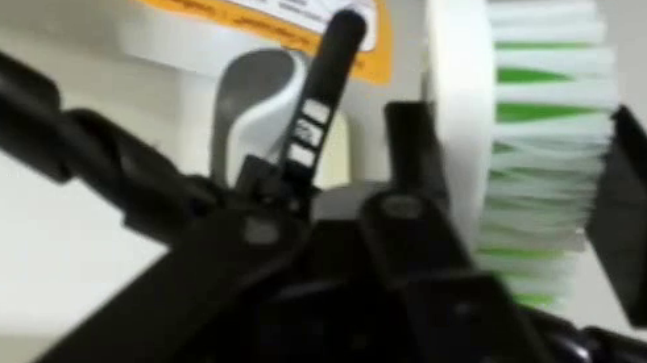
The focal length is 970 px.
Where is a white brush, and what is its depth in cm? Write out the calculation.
Pixel: (525, 96)
Opposite edges: (438, 141), (607, 146)
Size in the image = √((607 − 438)² + (146 − 141)²) = 169 px
True size ≈ 2.7 cm
Depth = focal length × true size ÷ size in the image = 970 × 2.7 ÷ 169 = 15.5 cm
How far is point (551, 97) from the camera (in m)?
0.151
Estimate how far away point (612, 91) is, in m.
0.151
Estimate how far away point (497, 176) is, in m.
0.154
